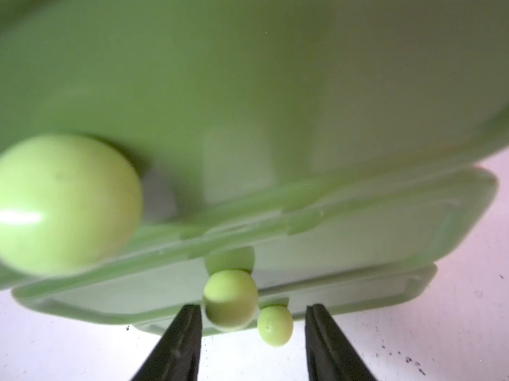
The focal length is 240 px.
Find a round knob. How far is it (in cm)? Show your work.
Location: (230, 291)
Edges: (203, 300), (258, 300)
Size in the image = 258 - 203 = 55 px
Actual size ≈ 2.3 cm
Depth = focal length · actual size / size in the image = 240 · 2.3 / 55 = 10.0 cm
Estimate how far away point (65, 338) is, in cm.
26.2
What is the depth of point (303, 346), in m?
0.183
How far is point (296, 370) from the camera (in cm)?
17.7
